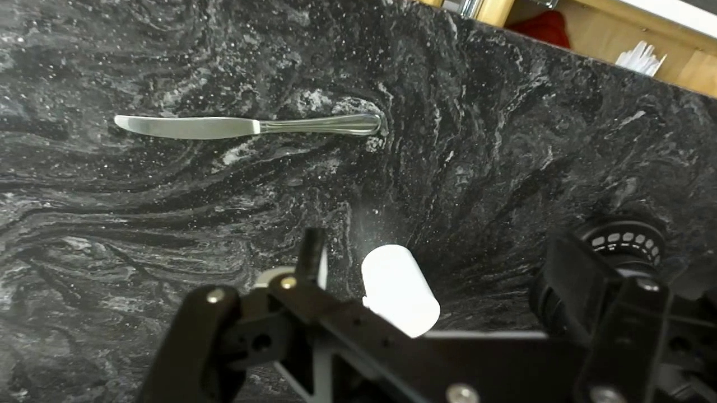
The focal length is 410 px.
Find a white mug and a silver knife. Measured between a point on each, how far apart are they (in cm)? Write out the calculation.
White mug: at (399, 290), depth ≈ 42.4 cm
Silver knife: at (252, 127), depth ≈ 36.6 cm
Gap across the image ≈ 20.9 cm
Depth gap = 42.4 − 36.6 = 5.8 cm
Total distance = √(gap across the image² + depth gap²) = √(20.9² + 5.8²) = 21.7 cm
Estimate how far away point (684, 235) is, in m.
0.580
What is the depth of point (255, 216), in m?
0.425
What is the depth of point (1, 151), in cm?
34.2
